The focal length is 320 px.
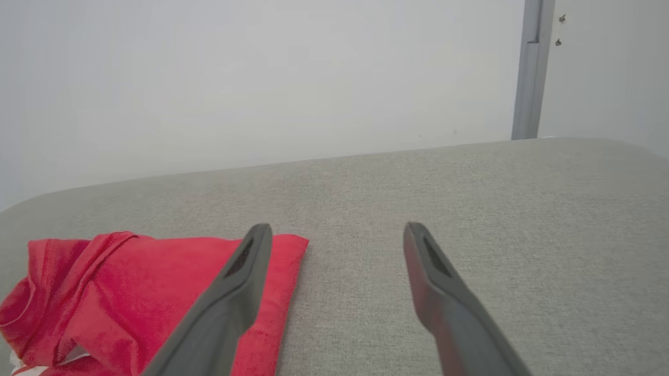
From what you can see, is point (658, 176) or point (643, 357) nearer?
point (643, 357)

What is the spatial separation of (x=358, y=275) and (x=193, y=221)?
0.710 ft

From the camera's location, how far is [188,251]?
26.7 centimetres

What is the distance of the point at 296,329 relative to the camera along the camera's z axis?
23.8 cm

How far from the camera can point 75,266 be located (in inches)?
9.82

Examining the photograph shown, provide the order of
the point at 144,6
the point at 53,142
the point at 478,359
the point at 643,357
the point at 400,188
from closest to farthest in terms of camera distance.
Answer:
the point at 478,359
the point at 643,357
the point at 400,188
the point at 144,6
the point at 53,142

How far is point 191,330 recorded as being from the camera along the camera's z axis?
0.068 meters

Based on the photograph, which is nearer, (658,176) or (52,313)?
(52,313)

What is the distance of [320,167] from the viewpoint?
0.447m

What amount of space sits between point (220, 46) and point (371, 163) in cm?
38.2

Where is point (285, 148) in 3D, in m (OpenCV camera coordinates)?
(-0.107, -0.085, 0.694)

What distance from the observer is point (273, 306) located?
0.229m

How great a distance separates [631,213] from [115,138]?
0.892m

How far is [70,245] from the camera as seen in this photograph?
261mm

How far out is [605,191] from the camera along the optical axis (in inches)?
12.43

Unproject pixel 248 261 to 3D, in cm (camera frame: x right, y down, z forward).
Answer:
(-2.4, 2.0, 8.9)

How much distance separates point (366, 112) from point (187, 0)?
378 mm

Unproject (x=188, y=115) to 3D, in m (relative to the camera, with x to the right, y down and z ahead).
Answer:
(-0.310, -0.154, 0.674)

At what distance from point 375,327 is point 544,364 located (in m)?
0.101

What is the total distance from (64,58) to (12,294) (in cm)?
62.1

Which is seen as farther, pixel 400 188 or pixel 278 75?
pixel 278 75

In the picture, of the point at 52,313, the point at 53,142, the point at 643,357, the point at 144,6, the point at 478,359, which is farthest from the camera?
the point at 53,142

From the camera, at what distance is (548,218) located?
11.47 inches
